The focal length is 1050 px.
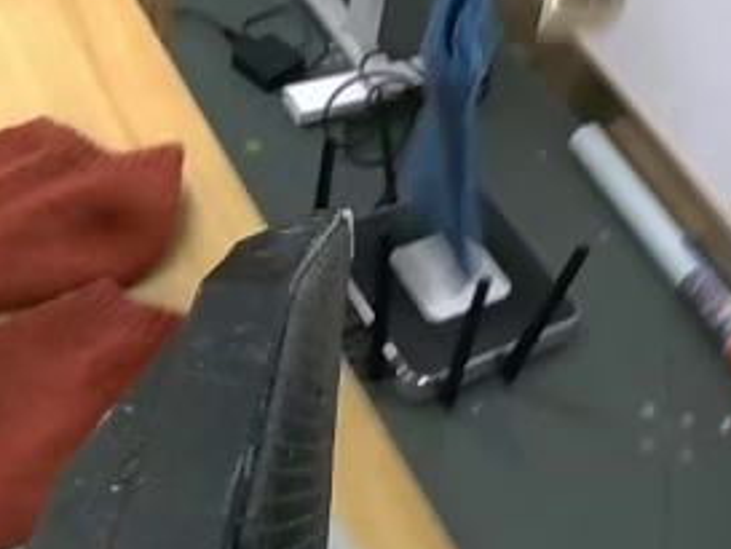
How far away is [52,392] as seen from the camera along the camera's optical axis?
357mm

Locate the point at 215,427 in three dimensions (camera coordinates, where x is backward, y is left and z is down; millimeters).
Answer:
(-70, 9, 10)

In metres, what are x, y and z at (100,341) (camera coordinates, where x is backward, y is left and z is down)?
(-0.370, 0.089, 0.021)

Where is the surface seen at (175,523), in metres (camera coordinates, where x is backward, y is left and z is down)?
(-0.065, 0.011, 0.014)

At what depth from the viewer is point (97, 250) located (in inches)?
15.83

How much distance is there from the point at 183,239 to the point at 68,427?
9.4 cm

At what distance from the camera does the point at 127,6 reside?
1.684ft

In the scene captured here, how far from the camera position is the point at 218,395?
0.07m

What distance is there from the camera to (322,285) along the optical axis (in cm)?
9.0

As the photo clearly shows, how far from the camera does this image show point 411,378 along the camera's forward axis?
3.676 feet

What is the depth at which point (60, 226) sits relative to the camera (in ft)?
1.33

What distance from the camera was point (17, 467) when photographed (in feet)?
1.12

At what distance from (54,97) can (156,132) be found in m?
0.05

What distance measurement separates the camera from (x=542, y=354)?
1214 mm
